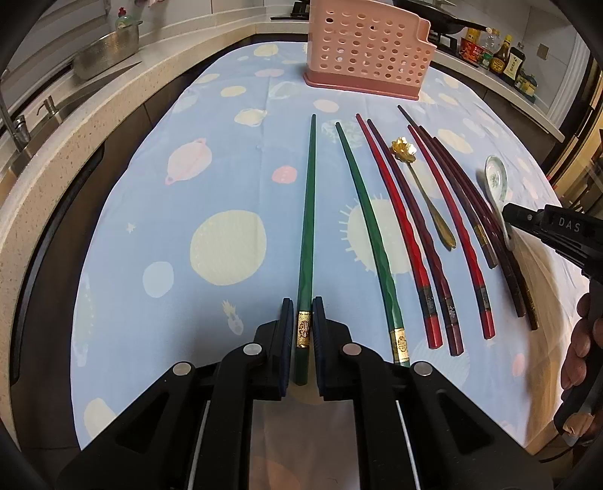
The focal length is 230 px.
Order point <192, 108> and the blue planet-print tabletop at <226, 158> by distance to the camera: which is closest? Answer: The blue planet-print tabletop at <226, 158>
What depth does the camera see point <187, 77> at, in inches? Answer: Approx. 12 in
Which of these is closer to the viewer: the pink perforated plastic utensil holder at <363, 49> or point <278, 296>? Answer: Point <278, 296>
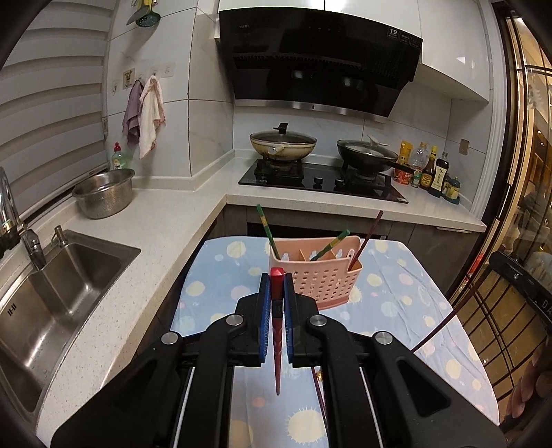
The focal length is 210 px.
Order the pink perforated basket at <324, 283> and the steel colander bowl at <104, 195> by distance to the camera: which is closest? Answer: The pink perforated basket
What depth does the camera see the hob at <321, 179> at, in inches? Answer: Approx. 34 in
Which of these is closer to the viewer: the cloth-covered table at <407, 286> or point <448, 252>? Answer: The cloth-covered table at <407, 286>
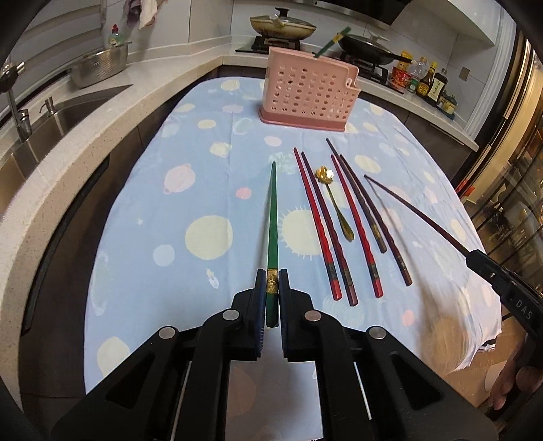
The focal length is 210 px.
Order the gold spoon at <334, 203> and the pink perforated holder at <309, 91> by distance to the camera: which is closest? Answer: The gold spoon
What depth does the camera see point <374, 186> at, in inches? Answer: Approx. 12 in
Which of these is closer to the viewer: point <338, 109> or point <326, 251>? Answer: Point <326, 251>
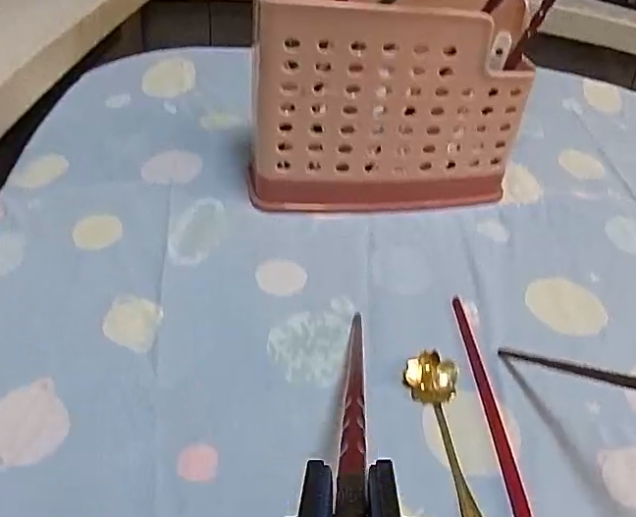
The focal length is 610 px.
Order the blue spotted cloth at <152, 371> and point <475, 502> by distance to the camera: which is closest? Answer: Point <475, 502>
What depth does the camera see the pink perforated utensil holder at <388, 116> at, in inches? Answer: Approx. 14 in
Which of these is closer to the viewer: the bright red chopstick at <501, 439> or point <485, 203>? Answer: The bright red chopstick at <501, 439>
